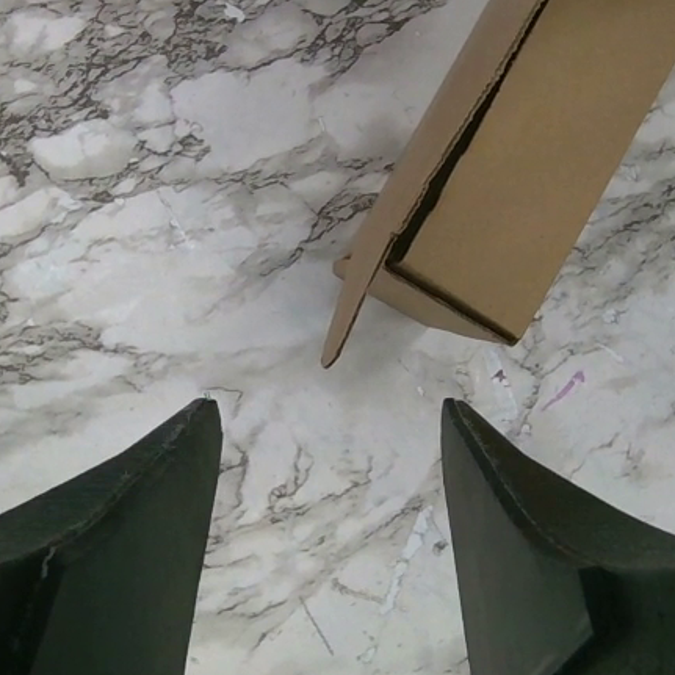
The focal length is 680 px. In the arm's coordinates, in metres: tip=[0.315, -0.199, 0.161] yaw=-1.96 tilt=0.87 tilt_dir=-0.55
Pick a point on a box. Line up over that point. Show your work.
Box: pixel (509, 162)
Where the gripper would land: (275, 364)
Gap right in the picture ≈ 0.063 m
Gap up in the picture ≈ 0.068 m
Picture right, in the arm's axes = (cos(yaw), sin(yaw)) = (cos(-1.96), sin(-1.96)) = (-0.379, -0.925)
Picture up, in the arm's axes = (-sin(yaw), cos(yaw)) = (0.925, -0.379)
Move = gap right × picture right + gap up × picture up = 0.063 × (-0.379, -0.925) + 0.068 × (0.925, -0.379) = (0.039, -0.084) m
Goal = tip + move = (0.315, -0.199) + (0.039, -0.084) = (0.354, -0.283) m
Length of the move = √(0.039² + (-0.084)²) = 0.093 m
Lined up to begin with (within 0.02 m)? 0.093 ≥ 0.02, so no
